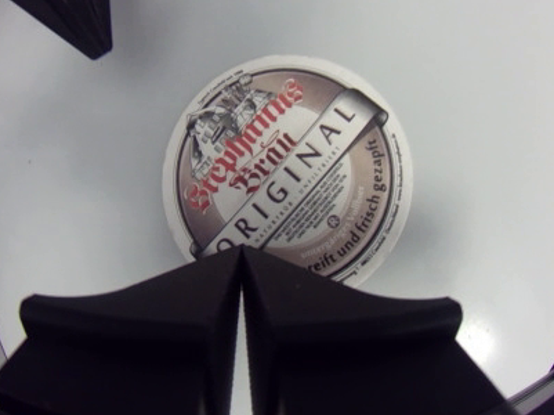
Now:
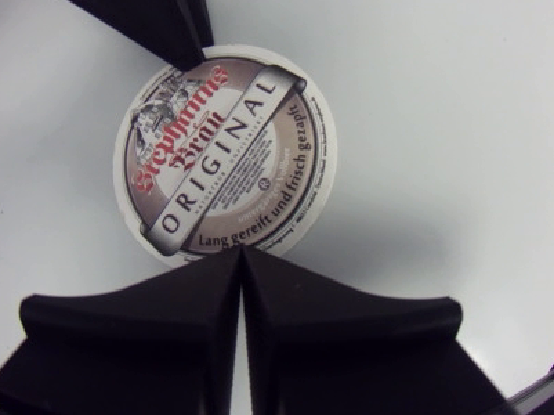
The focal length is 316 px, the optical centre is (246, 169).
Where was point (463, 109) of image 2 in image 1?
[495, 28]
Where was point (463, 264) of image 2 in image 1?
[517, 157]
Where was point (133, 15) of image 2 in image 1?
moved
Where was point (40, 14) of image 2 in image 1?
out of view
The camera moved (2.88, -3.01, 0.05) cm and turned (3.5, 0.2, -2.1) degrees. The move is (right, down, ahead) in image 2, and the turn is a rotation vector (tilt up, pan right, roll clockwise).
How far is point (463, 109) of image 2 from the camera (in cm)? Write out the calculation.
In image 1: (495, 28)
Lens distortion: too large to triangulate
Estimated depth ≈ 10.3 cm
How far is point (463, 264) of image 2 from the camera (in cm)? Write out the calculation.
In image 1: (517, 157)
Lens distortion: too large to triangulate
Estimated depth ≈ 9.2 cm
